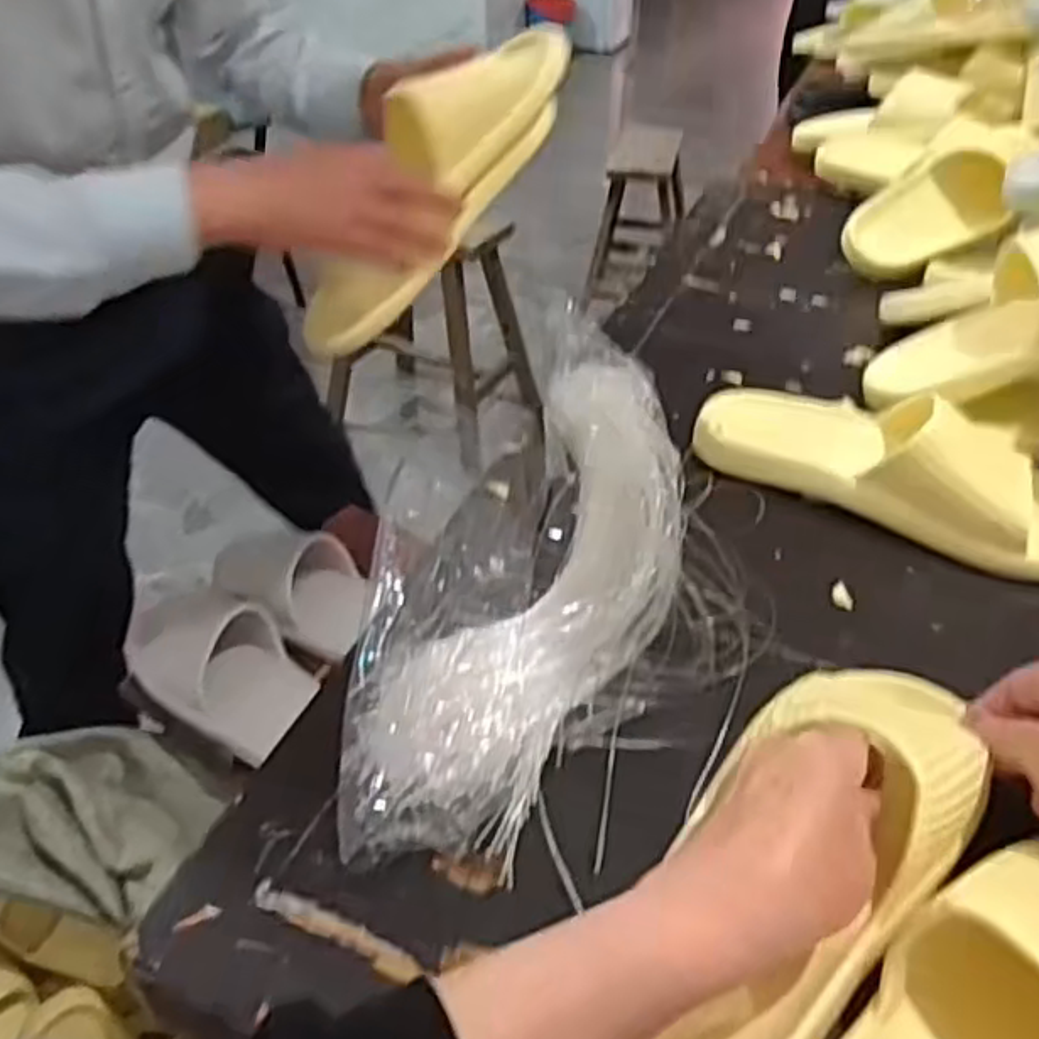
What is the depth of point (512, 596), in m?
0.514
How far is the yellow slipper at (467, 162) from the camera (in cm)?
74.6
